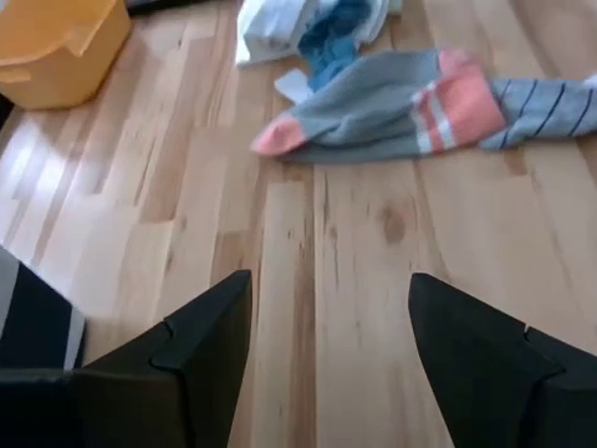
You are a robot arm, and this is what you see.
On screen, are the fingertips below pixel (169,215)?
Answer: yes
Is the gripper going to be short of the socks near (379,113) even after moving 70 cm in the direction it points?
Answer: no
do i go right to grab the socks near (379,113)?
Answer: yes
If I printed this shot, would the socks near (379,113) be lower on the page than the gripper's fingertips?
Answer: no
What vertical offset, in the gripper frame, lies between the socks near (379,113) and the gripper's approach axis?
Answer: 2.7 cm up
